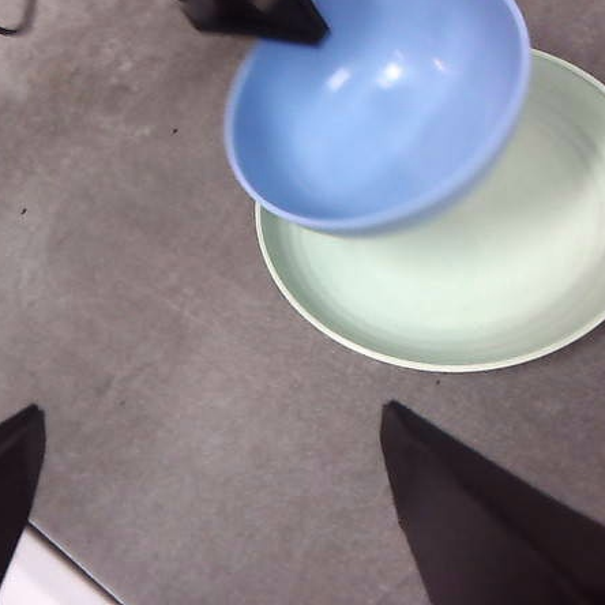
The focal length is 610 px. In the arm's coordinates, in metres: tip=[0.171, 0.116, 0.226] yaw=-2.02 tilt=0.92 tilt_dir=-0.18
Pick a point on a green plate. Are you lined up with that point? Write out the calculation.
Green plate: pixel (502, 280)
Where the gripper would land if lowered straight down: (351, 535)
Offset right in the image ≈ 0.091 m
Offset up in the image ≈ 0.118 m
Image right, in the arm's axes = (cos(yaw), sin(yaw)) = (cos(-2.02), sin(-2.02)) = (-0.434, -0.901)
Image up, in the arm's axes = (-sin(yaw), cos(yaw)) = (0.901, -0.434)
Move = offset right · image right + offset up · image up = 0.091 · (-0.434, -0.901) + 0.118 · (0.901, -0.434) = (0.067, -0.133) m
Target = tip + move = (0.171, 0.116) + (0.067, -0.133) = (0.238, -0.017) m
Length of the move = √(0.067² + (-0.133)²) = 0.149 m
Lined up (within 0.02 m)? 0.149 ≥ 0.02, so no
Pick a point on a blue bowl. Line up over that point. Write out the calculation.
Blue bowl: pixel (379, 87)
Where the gripper would land if lowered straight down: (351, 535)
Offset right in the image ≈ 0.045 m
Offset up in the image ≈ 0.206 m
Image right, in the arm's axes = (cos(yaw), sin(yaw)) = (cos(-2.02), sin(-2.02)) = (-0.434, -0.901)
Image up, in the arm's axes = (-sin(yaw), cos(yaw)) = (0.901, -0.434)
Move = offset right · image right + offset up · image up = 0.045 · (-0.434, -0.901) + 0.206 · (0.901, -0.434) = (0.166, -0.130) m
Target = tip + move = (0.171, 0.116) + (0.166, -0.130) = (0.337, -0.014) m
Length of the move = √(0.166² + (-0.130)²) = 0.211 m
Lined up before moving (within 0.02 m)? 0.211 ≥ 0.02, so no
